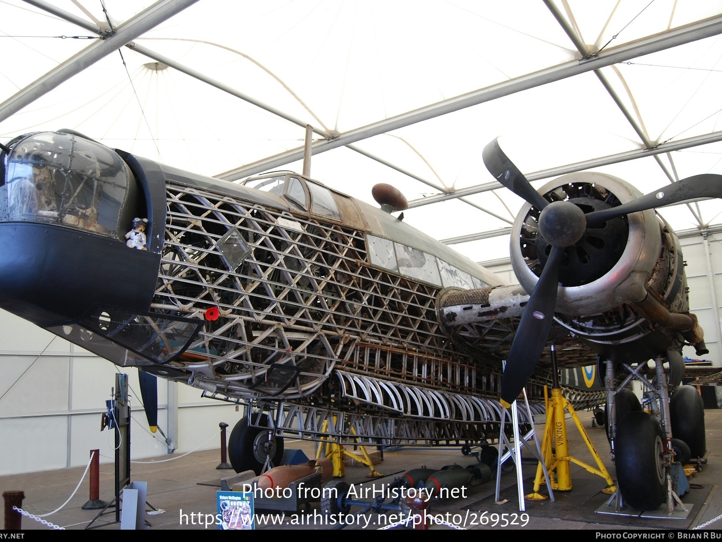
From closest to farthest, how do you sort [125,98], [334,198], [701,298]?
[334,198] → [125,98] → [701,298]

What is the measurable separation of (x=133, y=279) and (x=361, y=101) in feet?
35.9

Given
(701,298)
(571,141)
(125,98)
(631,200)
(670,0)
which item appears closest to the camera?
(631,200)

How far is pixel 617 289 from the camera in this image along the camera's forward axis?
5885 mm

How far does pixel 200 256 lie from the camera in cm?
576

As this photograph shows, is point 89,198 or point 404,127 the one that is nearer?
point 89,198

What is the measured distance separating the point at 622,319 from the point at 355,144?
12365mm

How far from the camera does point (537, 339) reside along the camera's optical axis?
6078 mm

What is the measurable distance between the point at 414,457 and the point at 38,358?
33.2 feet

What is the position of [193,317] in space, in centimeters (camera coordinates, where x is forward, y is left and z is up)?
(540, 171, -47)

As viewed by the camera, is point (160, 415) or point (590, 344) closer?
point (590, 344)

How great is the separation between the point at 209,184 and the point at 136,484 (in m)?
3.31

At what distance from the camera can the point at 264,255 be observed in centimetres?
650

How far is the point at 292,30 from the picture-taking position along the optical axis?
41.1 ft

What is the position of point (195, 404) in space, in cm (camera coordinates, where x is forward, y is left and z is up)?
(1732, 545, -439)

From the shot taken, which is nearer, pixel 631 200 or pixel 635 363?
pixel 631 200

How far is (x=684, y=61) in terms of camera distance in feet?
43.7

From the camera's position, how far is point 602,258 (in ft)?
20.8

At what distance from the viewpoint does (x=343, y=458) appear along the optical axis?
10.2m

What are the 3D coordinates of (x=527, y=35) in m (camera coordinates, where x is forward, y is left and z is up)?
(12.10, -3.79, 5.35)

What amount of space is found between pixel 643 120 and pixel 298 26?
34.1 ft

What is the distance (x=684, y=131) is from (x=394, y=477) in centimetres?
1367

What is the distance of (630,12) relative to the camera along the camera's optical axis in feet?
36.7
